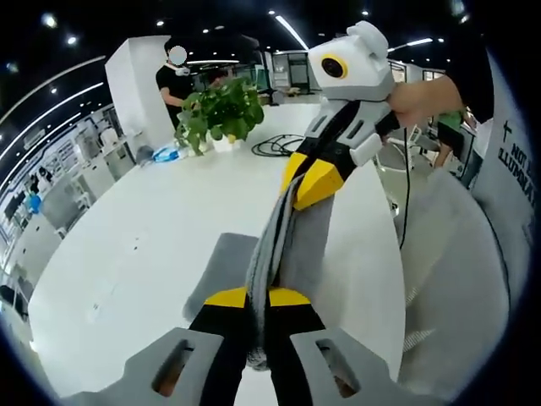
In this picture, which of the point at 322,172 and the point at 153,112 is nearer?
the point at 322,172

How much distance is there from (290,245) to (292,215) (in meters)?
0.027

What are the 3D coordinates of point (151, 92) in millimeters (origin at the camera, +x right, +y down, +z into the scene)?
(-1899, -1927, 2140)

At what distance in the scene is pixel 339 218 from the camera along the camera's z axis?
1.211 feet

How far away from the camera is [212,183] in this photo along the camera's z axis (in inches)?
21.55

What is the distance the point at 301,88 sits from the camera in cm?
530.1

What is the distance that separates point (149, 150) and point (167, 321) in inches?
35.62

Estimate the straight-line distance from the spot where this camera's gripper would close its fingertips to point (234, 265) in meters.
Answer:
0.196

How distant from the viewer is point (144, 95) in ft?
6.722

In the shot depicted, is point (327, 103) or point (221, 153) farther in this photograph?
point (221, 153)

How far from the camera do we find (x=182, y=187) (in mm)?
557

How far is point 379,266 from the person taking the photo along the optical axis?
266 millimetres

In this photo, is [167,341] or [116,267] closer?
[167,341]

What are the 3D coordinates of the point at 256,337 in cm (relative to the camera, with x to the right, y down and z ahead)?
(-0.4, 6.9, 7.6)

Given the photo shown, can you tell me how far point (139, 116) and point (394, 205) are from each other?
148.00 inches

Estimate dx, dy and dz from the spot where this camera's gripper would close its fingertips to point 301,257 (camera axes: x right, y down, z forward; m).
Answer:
(0.038, -0.003, 0.036)

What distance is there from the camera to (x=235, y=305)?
0.271 feet

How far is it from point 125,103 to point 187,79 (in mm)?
2202

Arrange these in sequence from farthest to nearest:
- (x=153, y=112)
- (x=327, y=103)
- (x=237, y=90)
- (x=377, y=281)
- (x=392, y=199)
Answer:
(x=153, y=112), (x=392, y=199), (x=237, y=90), (x=377, y=281), (x=327, y=103)

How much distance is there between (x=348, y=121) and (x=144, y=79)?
3.427 metres

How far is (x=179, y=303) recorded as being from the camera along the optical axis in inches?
10.21

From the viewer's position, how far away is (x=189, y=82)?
1270 mm

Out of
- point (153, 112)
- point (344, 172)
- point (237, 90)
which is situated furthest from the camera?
point (153, 112)

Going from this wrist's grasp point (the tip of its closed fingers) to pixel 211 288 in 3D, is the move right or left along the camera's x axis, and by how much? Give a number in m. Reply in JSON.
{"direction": "left", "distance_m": 0.086}

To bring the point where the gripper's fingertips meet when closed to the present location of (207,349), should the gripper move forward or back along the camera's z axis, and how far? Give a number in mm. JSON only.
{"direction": "back", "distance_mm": 79}

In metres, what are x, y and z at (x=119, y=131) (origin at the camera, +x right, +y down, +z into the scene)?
(-3.329, -1.725, 2.866)

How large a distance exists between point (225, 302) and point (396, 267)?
32.4 cm
